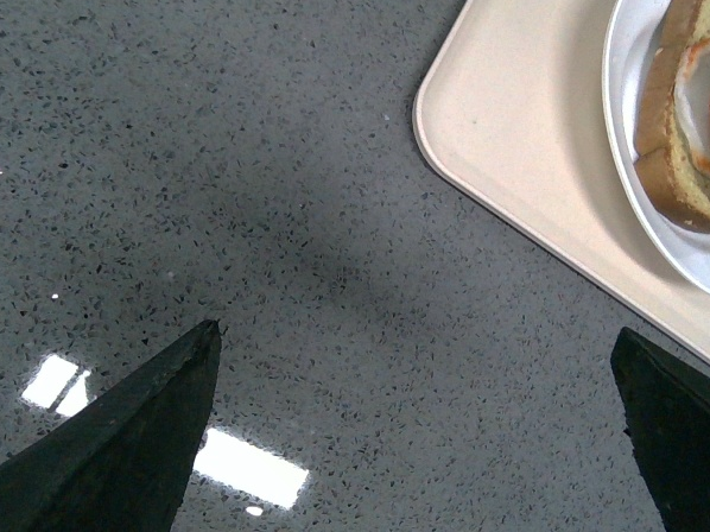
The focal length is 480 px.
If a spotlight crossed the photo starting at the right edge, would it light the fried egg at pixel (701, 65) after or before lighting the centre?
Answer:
Before.
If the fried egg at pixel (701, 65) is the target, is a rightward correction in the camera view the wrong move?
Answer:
No.
